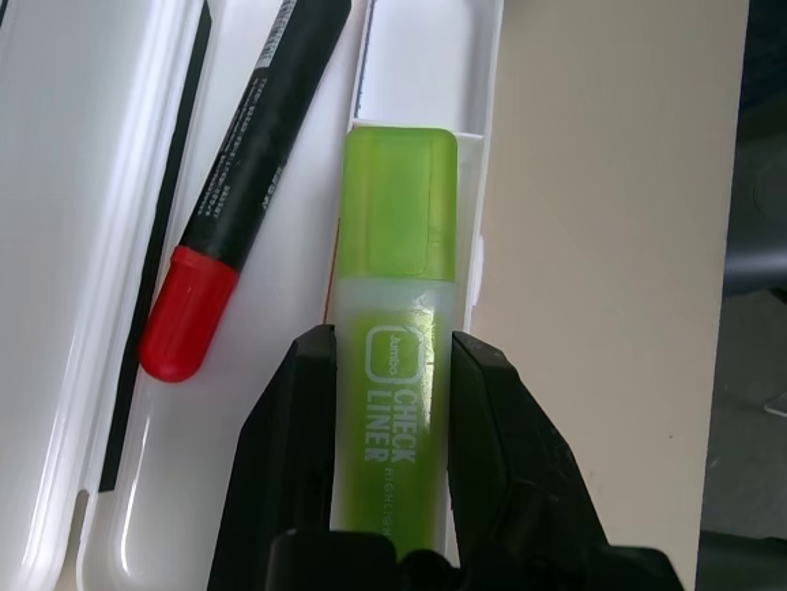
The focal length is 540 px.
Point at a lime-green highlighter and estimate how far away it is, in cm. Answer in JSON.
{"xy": [395, 319], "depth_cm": 10.7}
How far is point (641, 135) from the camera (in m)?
0.16
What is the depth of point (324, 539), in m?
0.06
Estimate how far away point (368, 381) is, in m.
0.11
